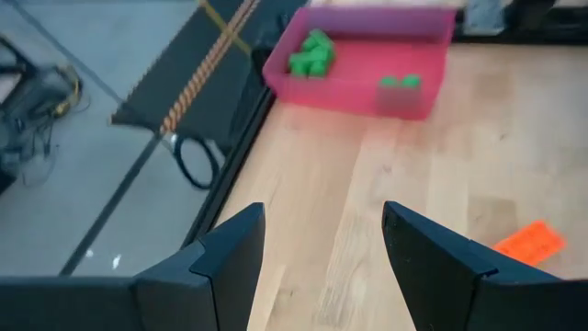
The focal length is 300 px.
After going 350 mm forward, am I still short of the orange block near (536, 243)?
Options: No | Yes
No
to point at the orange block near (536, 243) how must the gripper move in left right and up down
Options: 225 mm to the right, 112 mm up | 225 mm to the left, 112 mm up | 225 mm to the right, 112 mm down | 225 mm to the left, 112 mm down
225 mm to the right, 112 mm down
